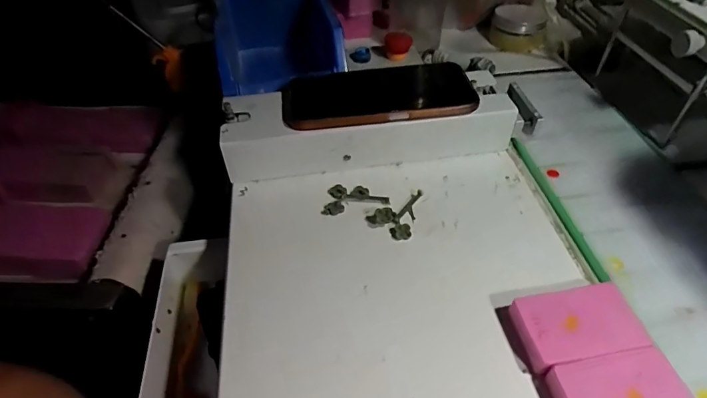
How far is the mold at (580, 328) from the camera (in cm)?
27.1
